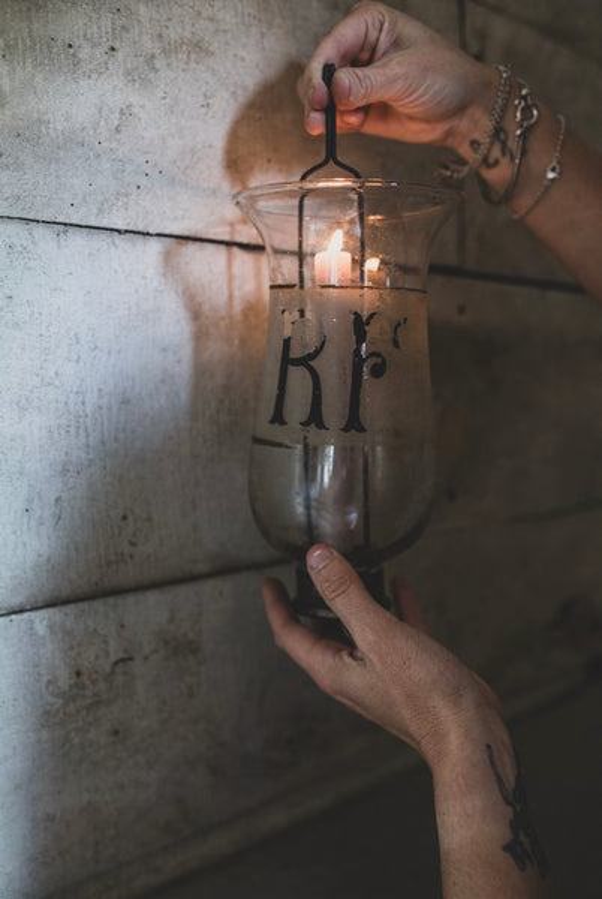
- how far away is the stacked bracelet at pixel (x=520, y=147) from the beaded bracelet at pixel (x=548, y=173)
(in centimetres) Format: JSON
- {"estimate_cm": 2.5}
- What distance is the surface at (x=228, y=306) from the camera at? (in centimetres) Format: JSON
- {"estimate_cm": 59.5}
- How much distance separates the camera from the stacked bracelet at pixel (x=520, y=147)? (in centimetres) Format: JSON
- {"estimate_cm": 61.2}
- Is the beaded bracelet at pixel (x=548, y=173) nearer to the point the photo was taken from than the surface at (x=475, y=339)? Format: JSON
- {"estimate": true}
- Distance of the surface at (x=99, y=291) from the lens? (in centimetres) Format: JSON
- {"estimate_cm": 54.4}
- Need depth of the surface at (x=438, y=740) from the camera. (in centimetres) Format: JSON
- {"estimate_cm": 48.3}
